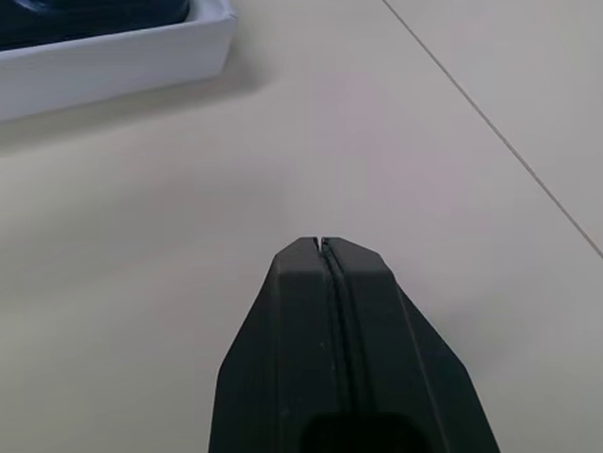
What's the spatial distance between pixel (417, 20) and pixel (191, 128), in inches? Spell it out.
four inches
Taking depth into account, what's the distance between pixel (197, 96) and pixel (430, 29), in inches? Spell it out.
four inches
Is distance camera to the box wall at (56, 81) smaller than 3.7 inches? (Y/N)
N
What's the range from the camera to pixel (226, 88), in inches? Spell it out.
six inches
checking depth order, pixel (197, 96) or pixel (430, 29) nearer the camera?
pixel (197, 96)
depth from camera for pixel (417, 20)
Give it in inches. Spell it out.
eight inches
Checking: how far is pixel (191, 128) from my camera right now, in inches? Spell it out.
six inches
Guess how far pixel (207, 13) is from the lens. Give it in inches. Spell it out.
six inches
